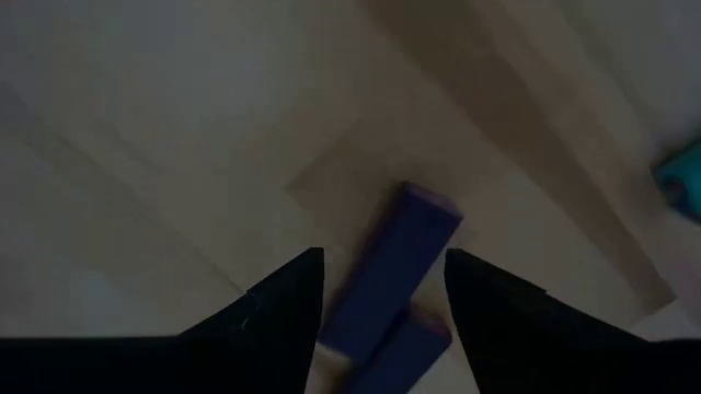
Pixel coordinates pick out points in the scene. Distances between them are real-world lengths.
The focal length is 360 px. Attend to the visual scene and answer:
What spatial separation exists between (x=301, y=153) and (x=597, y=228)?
12.2cm

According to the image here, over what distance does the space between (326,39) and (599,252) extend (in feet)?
0.45

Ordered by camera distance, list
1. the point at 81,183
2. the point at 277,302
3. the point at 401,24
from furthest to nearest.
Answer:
the point at 81,183, the point at 401,24, the point at 277,302

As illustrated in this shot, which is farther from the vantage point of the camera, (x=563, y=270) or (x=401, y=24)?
(x=563, y=270)

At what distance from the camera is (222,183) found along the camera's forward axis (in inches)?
5.50

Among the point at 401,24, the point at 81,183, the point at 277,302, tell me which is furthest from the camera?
the point at 81,183

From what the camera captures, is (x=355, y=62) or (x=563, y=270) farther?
(x=563, y=270)

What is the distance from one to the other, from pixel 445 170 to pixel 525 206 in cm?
3.6

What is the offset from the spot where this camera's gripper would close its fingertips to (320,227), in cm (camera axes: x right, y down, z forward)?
(-2.4, -0.7, 3.6)

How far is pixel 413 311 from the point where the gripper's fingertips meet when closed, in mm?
48

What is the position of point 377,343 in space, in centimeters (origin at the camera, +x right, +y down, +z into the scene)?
(1.0, 5.9, 14.6)

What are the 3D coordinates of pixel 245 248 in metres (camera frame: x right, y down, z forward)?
(-0.046, 0.021, 0.149)

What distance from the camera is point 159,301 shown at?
0.16m

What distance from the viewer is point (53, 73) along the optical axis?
0.13 m

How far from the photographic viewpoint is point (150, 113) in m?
0.13

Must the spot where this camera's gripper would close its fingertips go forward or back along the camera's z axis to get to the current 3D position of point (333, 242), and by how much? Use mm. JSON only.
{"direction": "forward", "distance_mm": 38}

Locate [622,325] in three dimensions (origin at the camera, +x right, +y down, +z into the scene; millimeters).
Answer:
(120, 56, 157)

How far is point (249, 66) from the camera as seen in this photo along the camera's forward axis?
0.12 m

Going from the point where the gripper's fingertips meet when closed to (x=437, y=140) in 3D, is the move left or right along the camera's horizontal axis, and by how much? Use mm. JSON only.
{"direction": "right", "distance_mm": 20}

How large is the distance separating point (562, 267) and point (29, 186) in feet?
0.73

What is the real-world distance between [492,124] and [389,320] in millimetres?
85

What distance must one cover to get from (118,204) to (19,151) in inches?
1.62

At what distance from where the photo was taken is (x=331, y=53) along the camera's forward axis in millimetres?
123

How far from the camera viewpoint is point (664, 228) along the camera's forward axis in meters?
0.14

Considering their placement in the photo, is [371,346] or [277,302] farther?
[371,346]

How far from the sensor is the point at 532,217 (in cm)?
14.1

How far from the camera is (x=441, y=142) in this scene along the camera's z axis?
0.13 m
